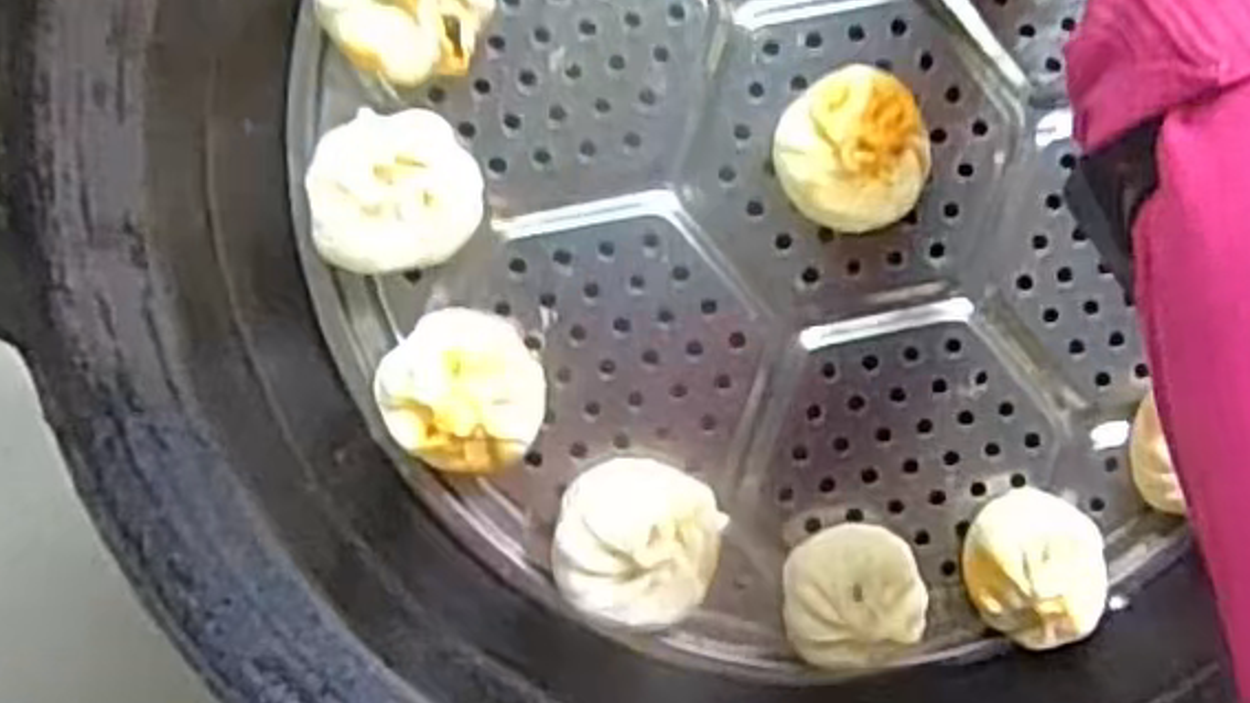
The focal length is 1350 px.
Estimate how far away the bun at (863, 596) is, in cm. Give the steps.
Edge pixels: (855, 522), (855, 671)
Physical size: about 6.1 cm
Size in the image = 671 - 522 = 149 px
Distance = focal length * physical size / size in the image = 1350 * 6.1 / 149 = 55.3 cm
